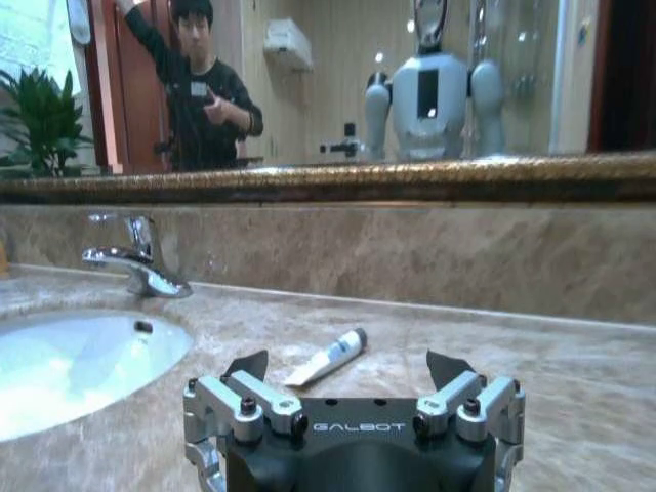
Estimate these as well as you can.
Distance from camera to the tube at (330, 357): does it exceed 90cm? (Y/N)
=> N
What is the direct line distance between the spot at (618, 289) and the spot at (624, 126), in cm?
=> 118.0
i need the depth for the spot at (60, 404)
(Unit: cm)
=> 37.7
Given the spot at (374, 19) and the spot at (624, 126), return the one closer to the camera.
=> spot at (624, 126)
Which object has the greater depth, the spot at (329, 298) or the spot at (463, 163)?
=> spot at (329, 298)
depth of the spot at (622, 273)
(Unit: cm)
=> 45.2
